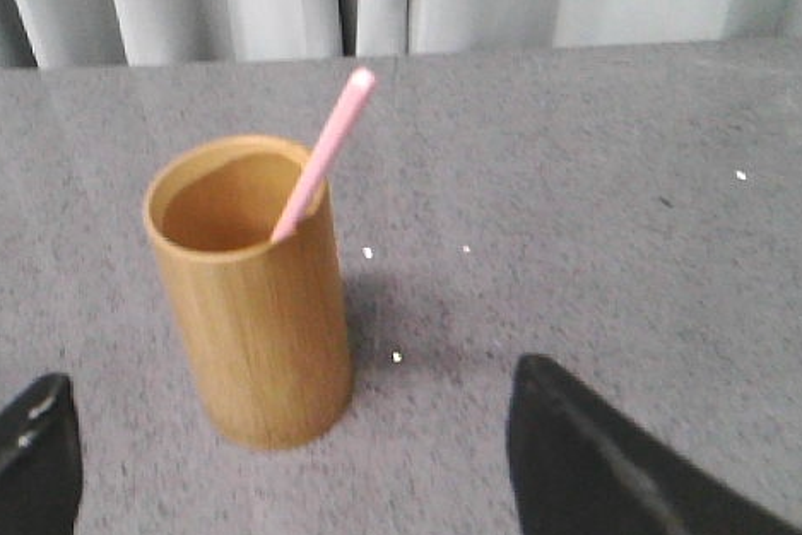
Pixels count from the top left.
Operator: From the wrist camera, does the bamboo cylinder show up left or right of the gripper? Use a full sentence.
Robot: From the hand's current position, the bamboo cylinder is to the left.
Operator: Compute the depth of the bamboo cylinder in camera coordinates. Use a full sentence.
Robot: The range from the camera to the bamboo cylinder is 34.1 centimeters.
